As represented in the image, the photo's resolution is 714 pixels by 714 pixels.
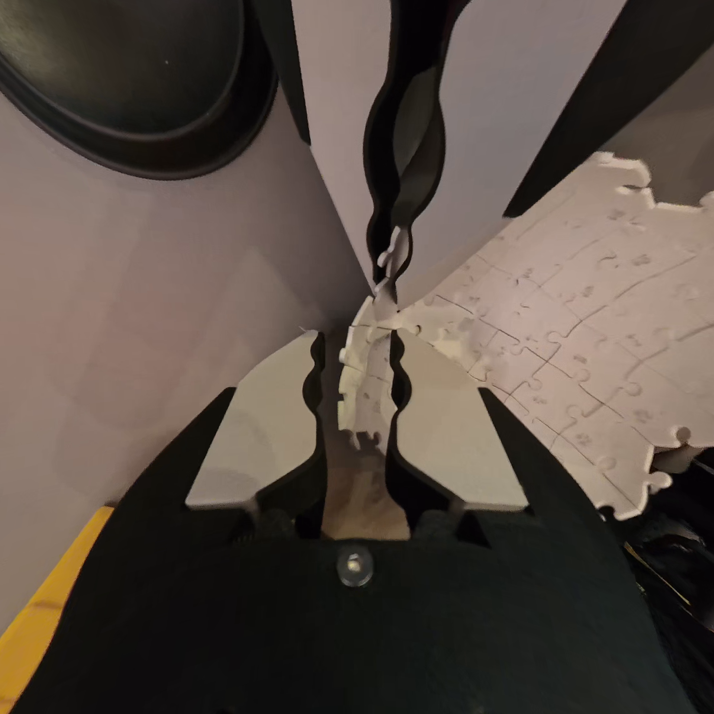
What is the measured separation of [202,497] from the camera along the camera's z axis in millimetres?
63

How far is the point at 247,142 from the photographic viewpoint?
0.110 metres

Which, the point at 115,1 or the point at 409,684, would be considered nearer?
the point at 409,684

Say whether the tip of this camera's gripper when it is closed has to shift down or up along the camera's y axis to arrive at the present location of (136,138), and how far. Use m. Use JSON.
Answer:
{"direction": "up", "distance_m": 0.059}

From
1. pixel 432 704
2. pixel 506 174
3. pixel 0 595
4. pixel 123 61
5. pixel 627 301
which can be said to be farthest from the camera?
pixel 0 595

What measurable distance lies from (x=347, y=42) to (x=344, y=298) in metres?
0.089

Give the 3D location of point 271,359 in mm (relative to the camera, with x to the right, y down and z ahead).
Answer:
(-30, 1, 104)

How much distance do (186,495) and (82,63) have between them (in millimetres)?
123

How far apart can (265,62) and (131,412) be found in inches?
6.01

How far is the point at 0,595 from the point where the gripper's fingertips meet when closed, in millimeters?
247

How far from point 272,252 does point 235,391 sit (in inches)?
2.64

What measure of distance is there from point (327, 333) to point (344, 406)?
0.042 meters

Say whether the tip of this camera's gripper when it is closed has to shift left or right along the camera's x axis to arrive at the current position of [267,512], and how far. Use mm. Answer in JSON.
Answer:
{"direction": "left", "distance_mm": 18}

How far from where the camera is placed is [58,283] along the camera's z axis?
11.6 centimetres

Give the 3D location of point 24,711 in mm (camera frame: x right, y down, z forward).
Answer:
(-43, 46, 39)

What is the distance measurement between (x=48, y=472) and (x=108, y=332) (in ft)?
0.268

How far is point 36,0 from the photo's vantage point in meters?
0.079

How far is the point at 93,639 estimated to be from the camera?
4.4cm

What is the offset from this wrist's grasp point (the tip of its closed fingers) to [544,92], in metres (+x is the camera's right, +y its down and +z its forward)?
(0.033, -0.037, -0.089)

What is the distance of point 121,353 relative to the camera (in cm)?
13.1

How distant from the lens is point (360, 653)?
0.040 meters

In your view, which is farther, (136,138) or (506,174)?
(136,138)

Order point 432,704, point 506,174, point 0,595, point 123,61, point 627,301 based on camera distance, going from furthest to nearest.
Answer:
point 0,595, point 627,301, point 123,61, point 506,174, point 432,704

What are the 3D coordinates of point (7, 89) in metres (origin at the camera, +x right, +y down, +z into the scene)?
(-0.105, -0.080, 0.090)

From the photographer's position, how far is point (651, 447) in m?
0.107

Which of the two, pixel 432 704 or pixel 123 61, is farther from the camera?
pixel 123 61

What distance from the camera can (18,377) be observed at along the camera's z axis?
12.6 cm
